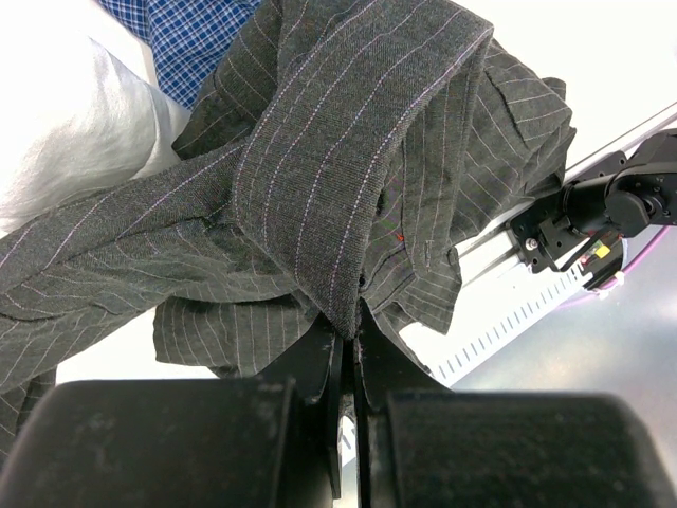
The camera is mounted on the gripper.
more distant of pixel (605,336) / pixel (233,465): Pixel (605,336)
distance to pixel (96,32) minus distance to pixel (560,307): -7.9 in
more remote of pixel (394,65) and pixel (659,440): Pixel (659,440)
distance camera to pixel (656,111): 21.2 in
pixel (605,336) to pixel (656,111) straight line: 12.0 in
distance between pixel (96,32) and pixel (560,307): 20.4 in
